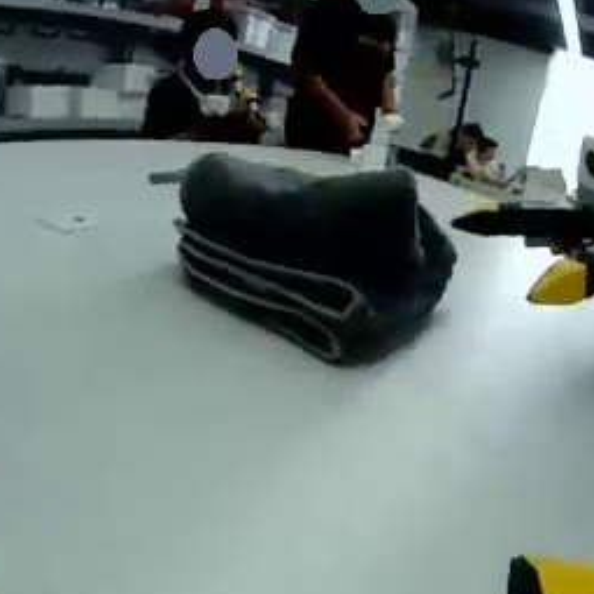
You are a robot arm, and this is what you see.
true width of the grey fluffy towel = 4.0 inches
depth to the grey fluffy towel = 11.4 inches
